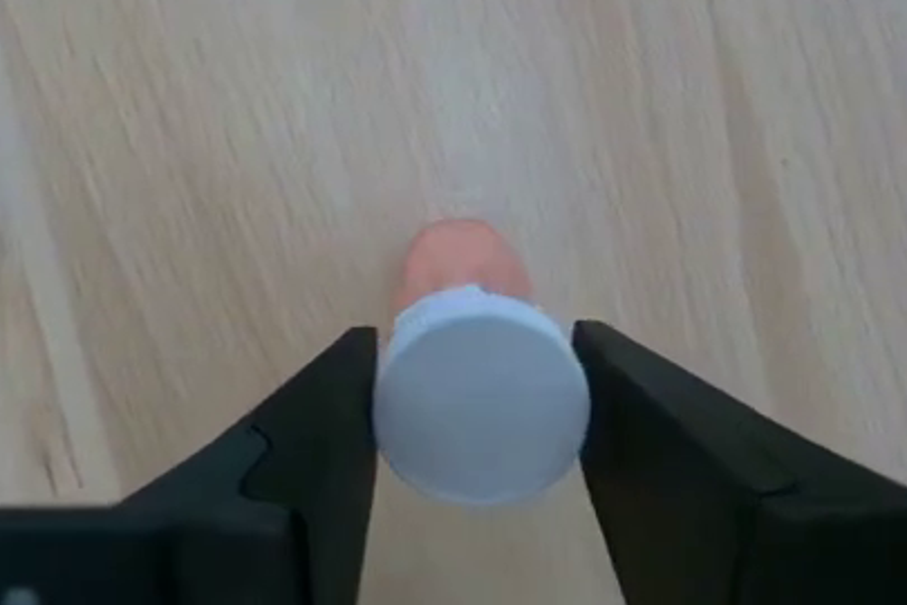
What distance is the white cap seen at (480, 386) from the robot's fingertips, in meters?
Distance from the claw tips to the white cap seen at (480, 386) is estimated at 0.024 meters.

